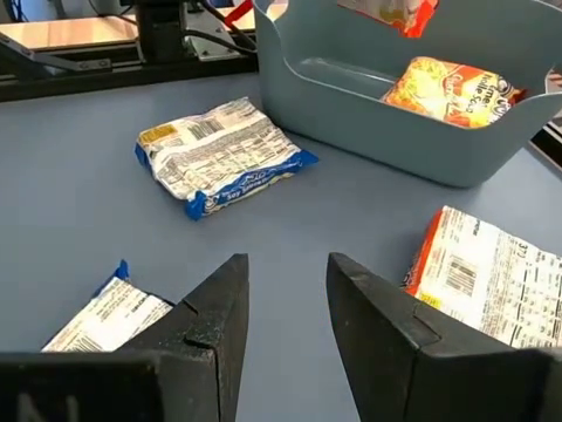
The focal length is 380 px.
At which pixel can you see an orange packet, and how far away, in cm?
[491,276], 26.7 cm

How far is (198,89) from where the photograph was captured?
436 millimetres

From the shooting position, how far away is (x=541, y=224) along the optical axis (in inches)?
13.86

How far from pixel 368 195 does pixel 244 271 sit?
0.277 m

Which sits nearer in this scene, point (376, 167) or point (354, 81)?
point (376, 167)

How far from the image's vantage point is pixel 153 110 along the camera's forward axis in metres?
0.403

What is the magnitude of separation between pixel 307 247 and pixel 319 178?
0.081m

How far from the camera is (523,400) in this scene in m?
0.040

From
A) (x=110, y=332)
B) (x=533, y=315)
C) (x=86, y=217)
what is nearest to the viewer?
(x=110, y=332)

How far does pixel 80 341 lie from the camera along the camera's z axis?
210 millimetres

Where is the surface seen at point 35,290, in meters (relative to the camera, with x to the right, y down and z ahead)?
(-0.173, 0.056, 0.258)

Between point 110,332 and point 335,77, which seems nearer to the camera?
point 110,332

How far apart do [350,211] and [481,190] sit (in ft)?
0.450

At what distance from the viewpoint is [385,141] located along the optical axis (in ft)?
1.144

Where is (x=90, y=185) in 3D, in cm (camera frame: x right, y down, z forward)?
(-16.7, -2.2, 32.5)

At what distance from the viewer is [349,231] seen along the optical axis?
32.3 centimetres

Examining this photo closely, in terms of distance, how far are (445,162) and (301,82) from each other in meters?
0.144

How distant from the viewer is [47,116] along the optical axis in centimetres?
38.0
